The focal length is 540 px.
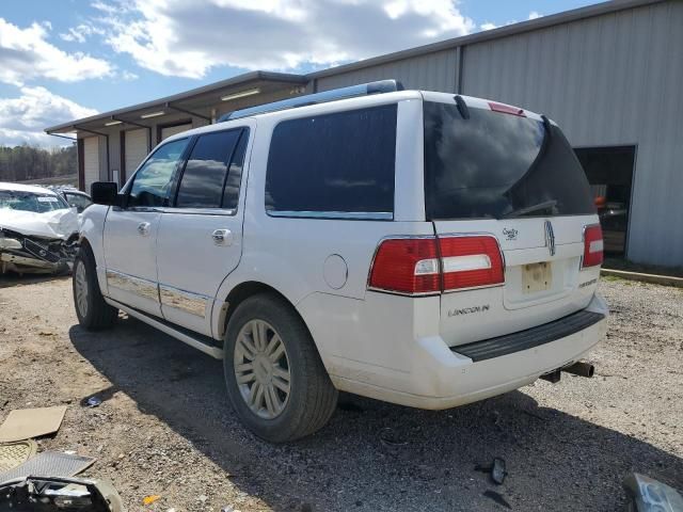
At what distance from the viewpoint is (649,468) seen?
304 centimetres

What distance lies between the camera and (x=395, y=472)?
2990 millimetres

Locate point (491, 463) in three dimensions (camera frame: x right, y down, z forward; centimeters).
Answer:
(85, 118, 309)

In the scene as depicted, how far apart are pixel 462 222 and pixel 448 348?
60 cm

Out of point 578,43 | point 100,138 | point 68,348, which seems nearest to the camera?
point 68,348

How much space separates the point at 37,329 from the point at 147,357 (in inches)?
73.7

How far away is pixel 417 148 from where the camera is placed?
2.60m

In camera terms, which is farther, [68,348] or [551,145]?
[68,348]

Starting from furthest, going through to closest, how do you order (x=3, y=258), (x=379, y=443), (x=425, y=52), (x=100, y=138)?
(x=100, y=138)
(x=425, y=52)
(x=3, y=258)
(x=379, y=443)

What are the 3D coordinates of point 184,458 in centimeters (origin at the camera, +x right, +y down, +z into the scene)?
(-91, 116, 312)

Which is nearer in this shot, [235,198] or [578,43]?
[235,198]

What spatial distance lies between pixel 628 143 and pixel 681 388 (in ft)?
23.4

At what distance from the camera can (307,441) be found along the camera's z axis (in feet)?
10.8

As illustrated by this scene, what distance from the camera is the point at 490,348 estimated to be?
2691 mm

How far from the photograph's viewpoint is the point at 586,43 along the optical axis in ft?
33.9

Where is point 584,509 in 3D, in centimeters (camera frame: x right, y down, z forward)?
(119, 124, 265)

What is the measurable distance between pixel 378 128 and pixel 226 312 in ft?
5.30

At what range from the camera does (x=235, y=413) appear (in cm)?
367

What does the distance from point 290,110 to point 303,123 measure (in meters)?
0.20

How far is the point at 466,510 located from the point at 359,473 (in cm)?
62

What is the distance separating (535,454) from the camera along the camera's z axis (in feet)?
10.5

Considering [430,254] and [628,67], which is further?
[628,67]

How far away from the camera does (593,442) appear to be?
11.0ft
